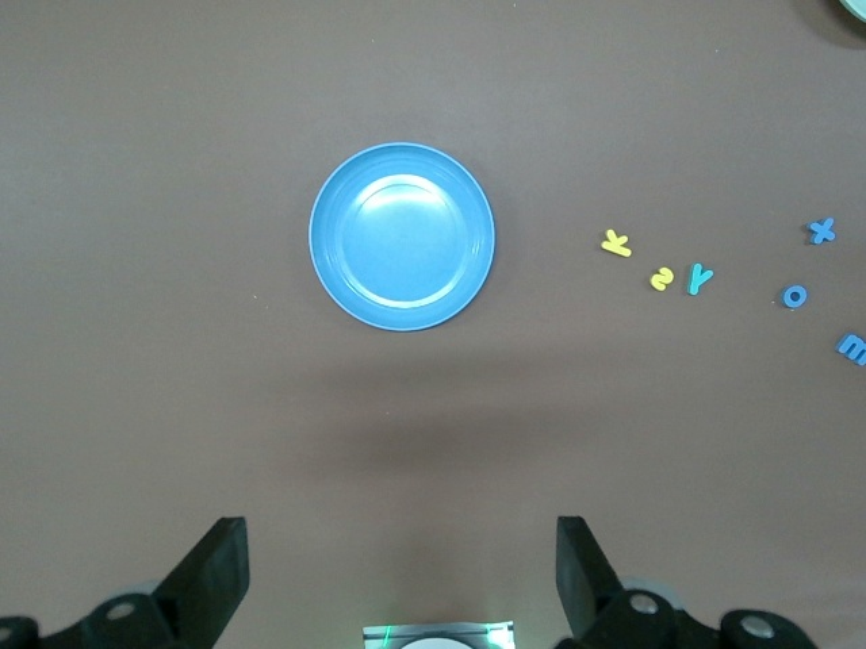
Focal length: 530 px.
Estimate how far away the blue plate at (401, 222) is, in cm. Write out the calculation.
True span ≈ 19.8 cm
Edges: (402, 143), (402, 330)
Span in the image = 330 − 143 = 187 px
Depth = focal length × true span ÷ span in the image = 530 × 19.8 ÷ 187 = 56.1 cm
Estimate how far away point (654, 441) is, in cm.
61.9
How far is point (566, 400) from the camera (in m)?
0.61
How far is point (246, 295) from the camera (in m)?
0.59
